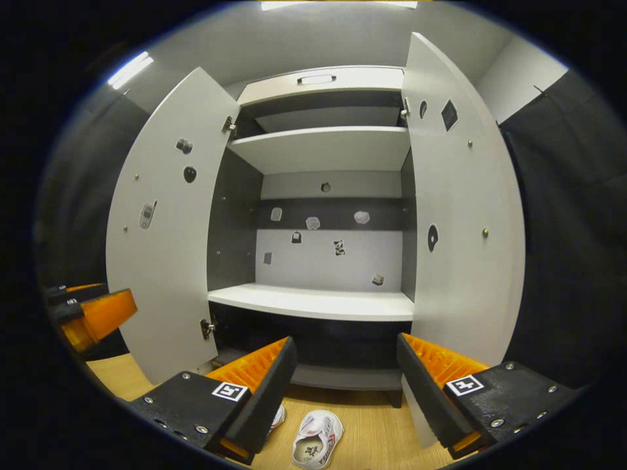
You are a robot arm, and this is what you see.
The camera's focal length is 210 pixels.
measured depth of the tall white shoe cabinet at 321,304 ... 445 mm
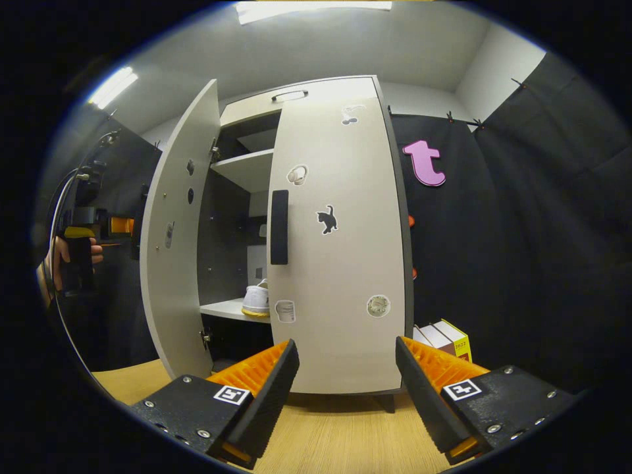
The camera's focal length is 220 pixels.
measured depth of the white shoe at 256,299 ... 432 mm
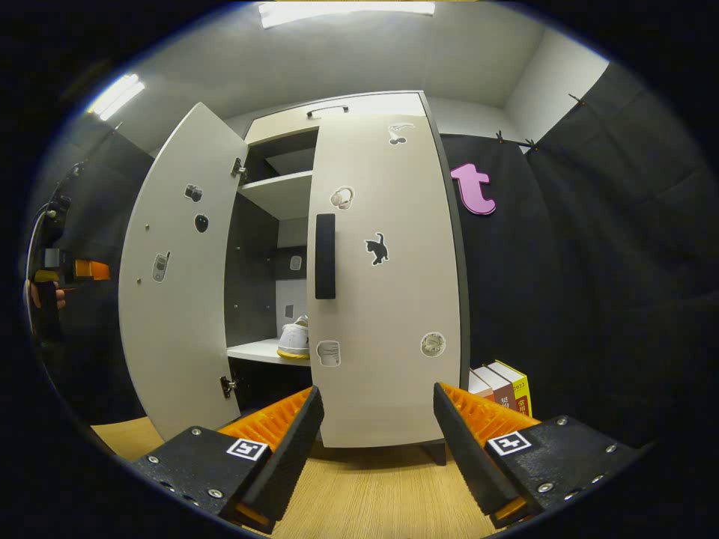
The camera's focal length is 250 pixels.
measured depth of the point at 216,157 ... 422 mm
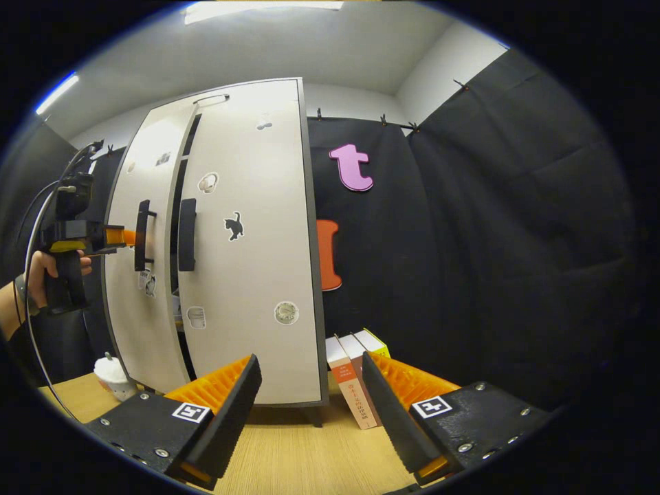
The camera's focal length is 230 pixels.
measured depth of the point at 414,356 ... 822 mm
